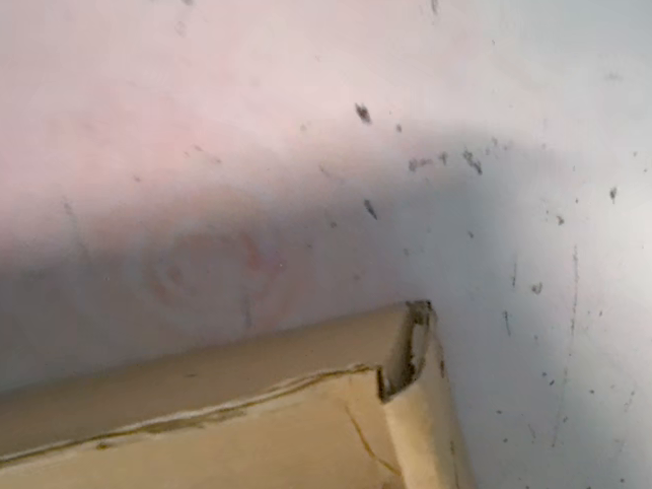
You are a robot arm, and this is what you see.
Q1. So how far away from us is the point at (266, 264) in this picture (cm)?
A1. 17.8 centimetres or so.

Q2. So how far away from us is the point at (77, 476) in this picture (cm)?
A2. 19.5 centimetres or so.

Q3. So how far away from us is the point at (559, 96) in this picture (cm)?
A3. 15.8 centimetres or so.

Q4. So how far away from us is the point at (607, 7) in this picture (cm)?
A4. 15.3 centimetres or so.

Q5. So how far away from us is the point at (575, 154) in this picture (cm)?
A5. 16.0 centimetres or so.

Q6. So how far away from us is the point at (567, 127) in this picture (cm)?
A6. 15.9 centimetres or so.

